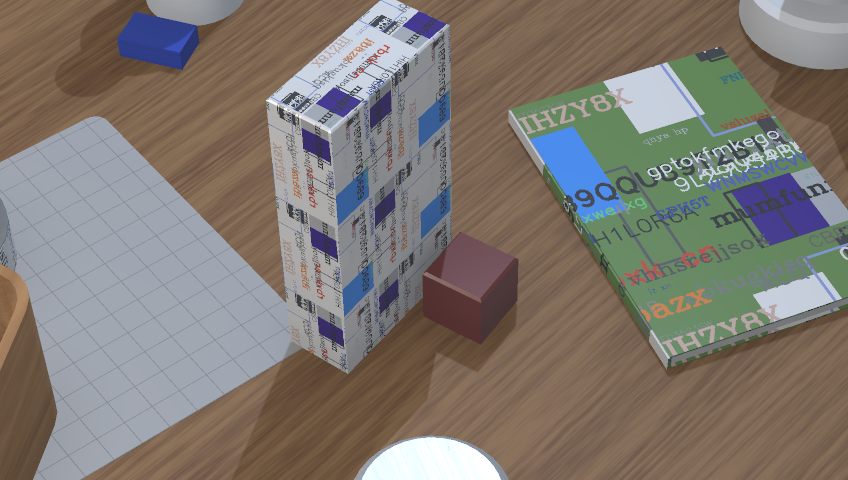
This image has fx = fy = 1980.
What's the camera's distance to the cube seen at 470,287? (Unit: millimetres) Just the number.
976
What's the camera's distance to the book seen at 693,203? (Unit: millimetres) Just the number.
1047
What's the camera's distance to the box seen at 363,179? (Unit: millimetres) Just the number.
905
What's the camera's distance to pixel 679,355? (Unit: millimetres) Just the number.
982
What's the camera's distance to the block seen at 158,40? (Unit: millimetres) Just the number.
1137
What's the camera's distance to pixel 249,177? (Unit: millimetres) Just the number.
1079
How far is pixel 794,164 from where the picture was taken? (Unit: millimetres) Just the number.
1066
